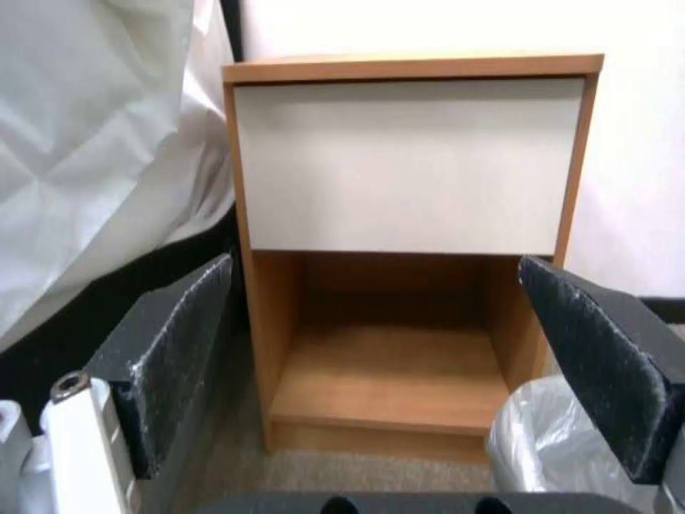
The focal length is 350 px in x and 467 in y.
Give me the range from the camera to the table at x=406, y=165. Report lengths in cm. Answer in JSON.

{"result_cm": 37.7}

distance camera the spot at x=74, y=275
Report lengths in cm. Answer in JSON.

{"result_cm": 21.7}

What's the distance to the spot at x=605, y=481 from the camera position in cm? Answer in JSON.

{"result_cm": 25.2}

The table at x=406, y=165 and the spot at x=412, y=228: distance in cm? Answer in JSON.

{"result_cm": 5.6}

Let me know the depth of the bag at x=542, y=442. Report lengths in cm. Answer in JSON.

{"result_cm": 24.9}

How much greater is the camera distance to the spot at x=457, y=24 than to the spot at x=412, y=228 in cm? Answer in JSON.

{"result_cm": 21.6}

